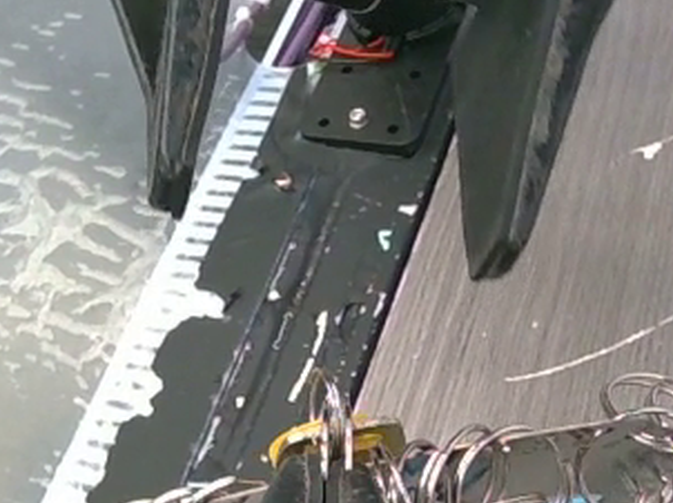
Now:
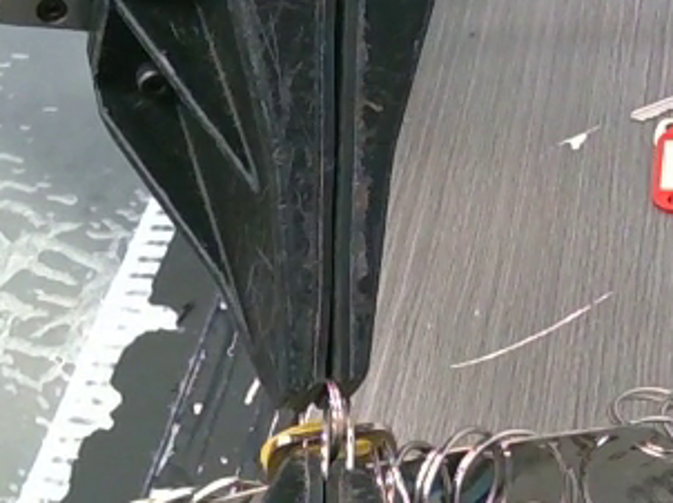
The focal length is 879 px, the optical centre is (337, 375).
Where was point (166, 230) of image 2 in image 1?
[216, 211]
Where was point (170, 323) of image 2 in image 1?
[216, 311]
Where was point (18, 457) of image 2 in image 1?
[54, 437]
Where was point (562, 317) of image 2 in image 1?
[624, 336]
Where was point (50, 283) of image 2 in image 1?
[94, 258]
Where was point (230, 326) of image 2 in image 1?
[277, 317]
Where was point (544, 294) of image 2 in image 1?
[607, 311]
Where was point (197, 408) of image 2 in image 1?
[239, 401]
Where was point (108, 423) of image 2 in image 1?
[147, 410]
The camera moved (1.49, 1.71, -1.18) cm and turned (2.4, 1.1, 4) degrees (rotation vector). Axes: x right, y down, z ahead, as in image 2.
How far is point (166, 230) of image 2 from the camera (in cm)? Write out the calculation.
In image 1: (216, 211)
Lens distortion: small
Corrected for the turn = (216, 211) rotated by (-2.4, -1.1, -4) degrees = (190, 258)
Shift in y = 258 - 230 = 28 px
Pixels from centre = 258 - 375 = -117 px
Depth = (focal length · move down - pixels from centre · move ahead) / shift = (879 · 1.71 - (-117) · (-1.18)) / 28 = (1503.09 - 138.06) / 28 = 1365.03 / 28 = 48.8 cm
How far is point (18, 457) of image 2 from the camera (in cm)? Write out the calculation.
In image 1: (54, 437)
Lens distortion: small
Corrected for the turn = (54, 437) rotated by (-2.4, -1.1, -4) degrees = (40, 495)
Shift in y = 495 - 457 = 38 px
Pixels from centre = 495 - 375 = 120 px
Depth = (focal length · move down - pixels from centre · move ahead) / shift = (879 · 1.71 - 120 · (-1.18)) / 38 = (1503.09 - (-141.6)) / 38 = 1644.69 / 38 = 43.3 cm
